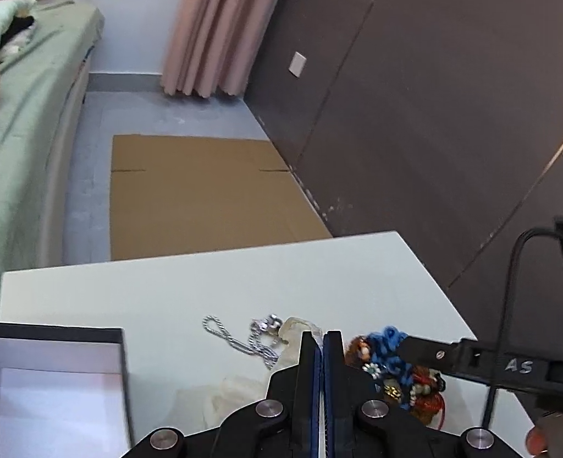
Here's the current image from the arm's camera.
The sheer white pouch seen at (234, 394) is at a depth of 21.4 centimetres.
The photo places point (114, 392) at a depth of 18.4 centimetres.
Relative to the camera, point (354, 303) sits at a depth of 31.3 centimetres.
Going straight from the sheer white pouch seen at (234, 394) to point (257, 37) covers 156.9 centimetres.
